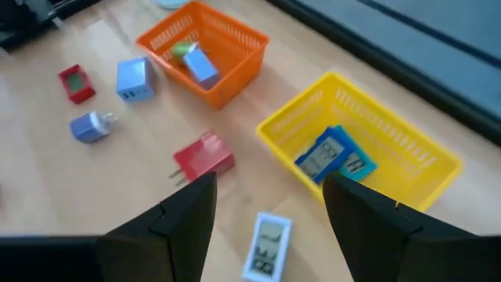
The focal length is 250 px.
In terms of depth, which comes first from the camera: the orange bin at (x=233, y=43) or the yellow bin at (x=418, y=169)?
the yellow bin
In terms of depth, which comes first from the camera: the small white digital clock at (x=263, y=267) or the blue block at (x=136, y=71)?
the small white digital clock
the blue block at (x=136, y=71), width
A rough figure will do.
Maybe 5 centimetres.
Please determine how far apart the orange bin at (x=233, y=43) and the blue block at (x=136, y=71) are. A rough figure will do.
They're about 14 centimetres apart.
